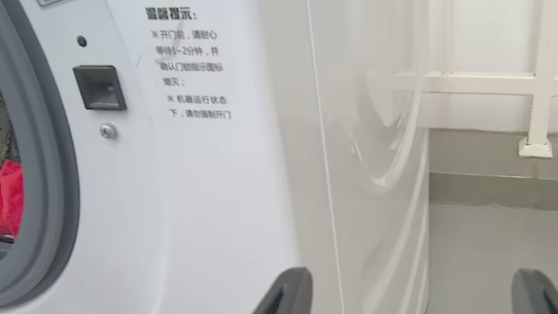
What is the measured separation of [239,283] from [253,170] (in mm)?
70

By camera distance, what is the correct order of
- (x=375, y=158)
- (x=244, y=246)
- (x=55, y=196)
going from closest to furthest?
(x=244, y=246) → (x=55, y=196) → (x=375, y=158)

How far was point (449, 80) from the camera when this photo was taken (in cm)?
99.5

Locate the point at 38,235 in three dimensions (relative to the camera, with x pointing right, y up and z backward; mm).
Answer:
(-144, -49, -343)

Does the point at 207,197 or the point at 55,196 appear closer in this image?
the point at 207,197

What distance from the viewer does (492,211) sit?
3.026 ft

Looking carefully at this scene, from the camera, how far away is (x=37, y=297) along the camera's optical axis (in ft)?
1.256

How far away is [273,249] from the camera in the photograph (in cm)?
25.4

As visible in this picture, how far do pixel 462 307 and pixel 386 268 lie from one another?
0.355 metres

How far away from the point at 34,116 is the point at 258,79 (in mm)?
143

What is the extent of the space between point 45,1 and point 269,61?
0.117 meters

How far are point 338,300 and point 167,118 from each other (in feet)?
0.484

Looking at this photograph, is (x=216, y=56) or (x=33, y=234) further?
(x=33, y=234)

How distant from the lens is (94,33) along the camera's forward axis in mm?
263

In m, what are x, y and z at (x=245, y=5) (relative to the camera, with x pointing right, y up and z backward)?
(-0.012, 0.058, -0.208)

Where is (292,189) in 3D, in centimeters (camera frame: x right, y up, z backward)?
(0.7, -1.6, -24.2)

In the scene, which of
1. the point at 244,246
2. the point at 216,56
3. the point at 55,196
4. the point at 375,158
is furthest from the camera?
the point at 375,158

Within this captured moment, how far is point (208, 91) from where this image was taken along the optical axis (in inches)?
9.06

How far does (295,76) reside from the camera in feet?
0.784

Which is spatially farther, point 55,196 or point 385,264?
point 385,264

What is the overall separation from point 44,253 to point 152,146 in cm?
12.7

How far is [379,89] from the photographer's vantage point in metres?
0.372

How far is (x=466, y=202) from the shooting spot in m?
0.980
